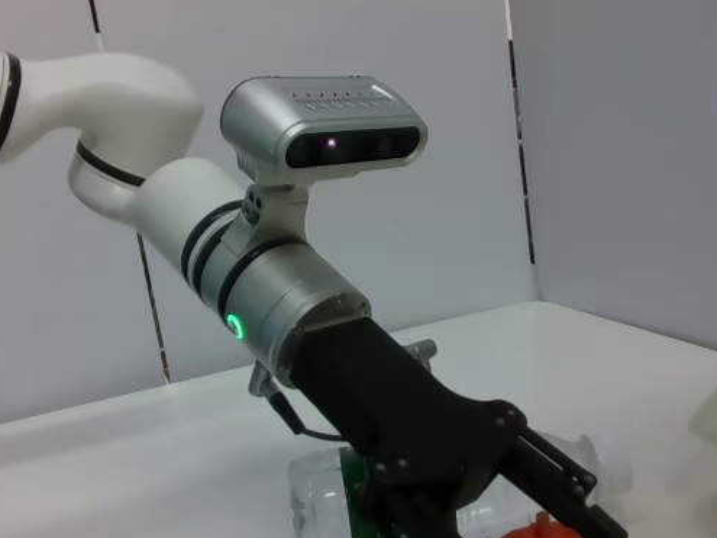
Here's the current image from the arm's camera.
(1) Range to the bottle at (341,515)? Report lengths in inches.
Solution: 17 inches
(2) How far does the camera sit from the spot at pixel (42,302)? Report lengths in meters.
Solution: 0.83 meters
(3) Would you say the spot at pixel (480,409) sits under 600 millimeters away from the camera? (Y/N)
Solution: Y
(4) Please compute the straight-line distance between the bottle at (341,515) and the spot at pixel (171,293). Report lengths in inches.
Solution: 19 inches
